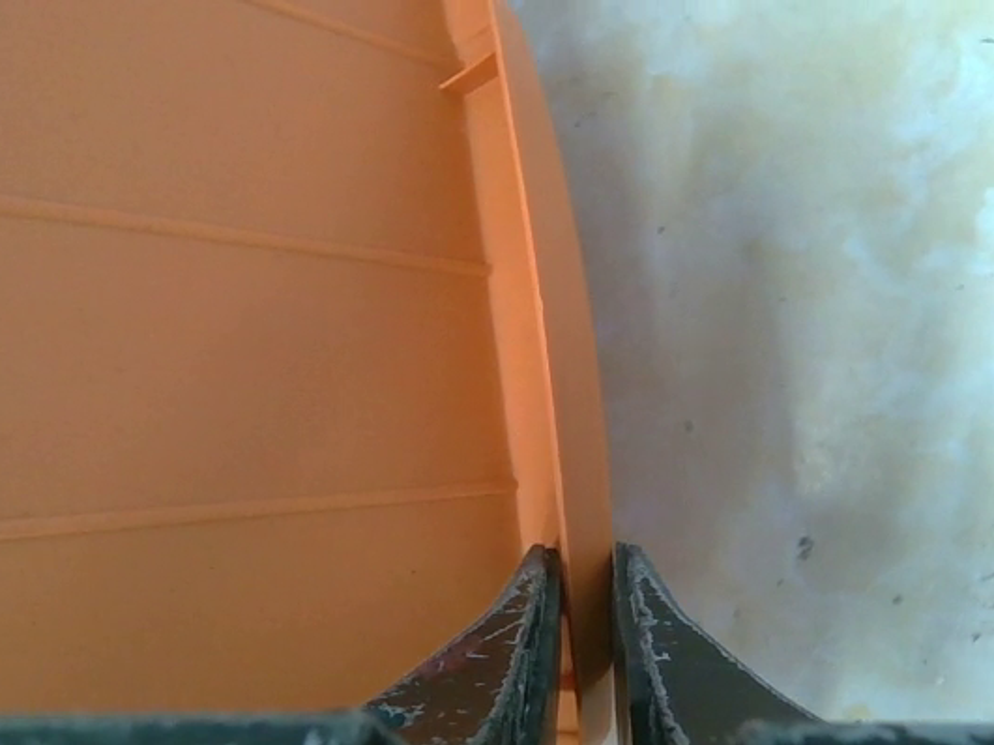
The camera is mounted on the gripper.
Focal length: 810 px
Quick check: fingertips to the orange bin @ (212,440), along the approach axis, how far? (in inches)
Counting only the direction the gripper points, the orange bin @ (212,440) is ahead of the jaw tips by 0.6 in.
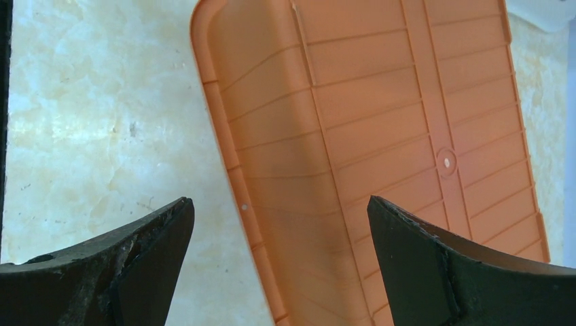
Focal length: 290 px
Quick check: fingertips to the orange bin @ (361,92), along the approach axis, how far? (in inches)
Counting only the direction the gripper points, the orange bin @ (361,92) is ahead of the jaw tips by 3.2 in.
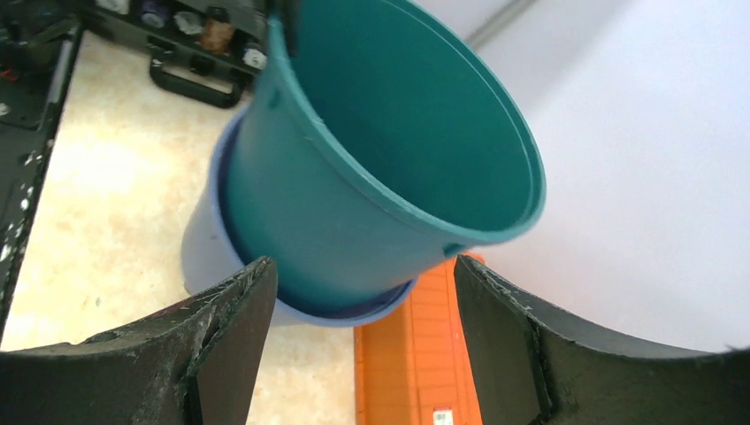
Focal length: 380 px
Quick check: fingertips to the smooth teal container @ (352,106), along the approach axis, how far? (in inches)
Counting only the direction the gripper points, the smooth teal container @ (352,106) is ahead of the jaw tips by 10.6 in.
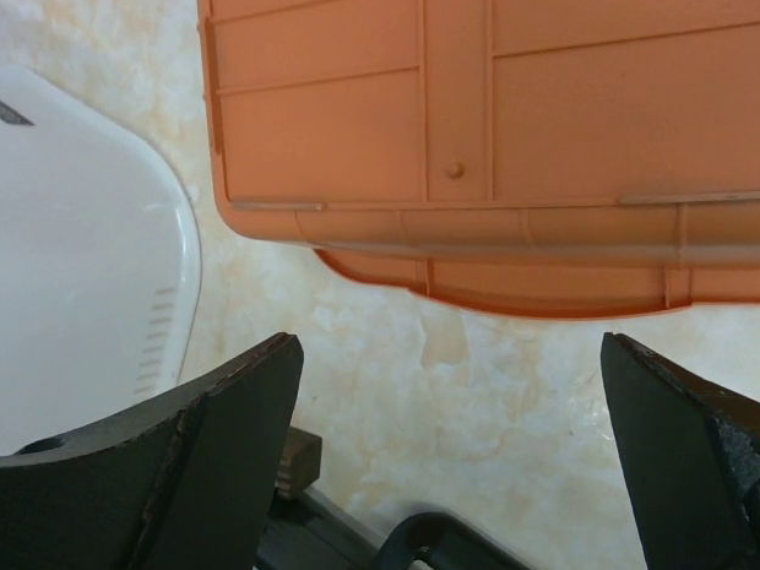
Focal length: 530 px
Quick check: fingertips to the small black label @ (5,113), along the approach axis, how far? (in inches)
Counting only the direction the gripper points, the small black label @ (5,113) is ahead of the jaw tips by 8.7 in.
